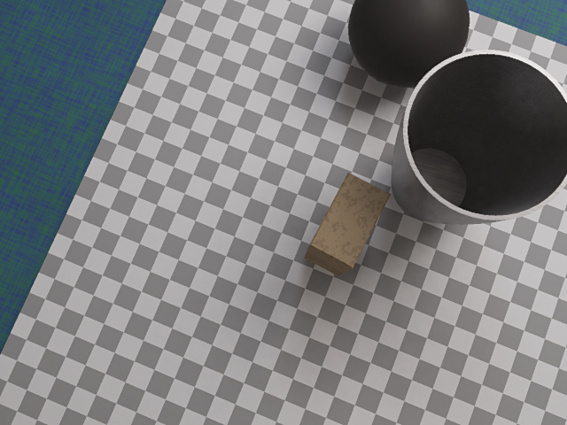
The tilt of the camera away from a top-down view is 9°.
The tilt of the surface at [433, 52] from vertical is 40°.
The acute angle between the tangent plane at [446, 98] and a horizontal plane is 83°.
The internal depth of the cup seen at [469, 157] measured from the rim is 4.3 inches.
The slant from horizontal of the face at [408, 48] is 48°.
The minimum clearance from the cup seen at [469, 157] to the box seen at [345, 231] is 0.3 inches.
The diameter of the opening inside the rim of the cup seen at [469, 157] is 2.9 inches.
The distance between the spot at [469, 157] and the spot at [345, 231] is 4.7 inches.
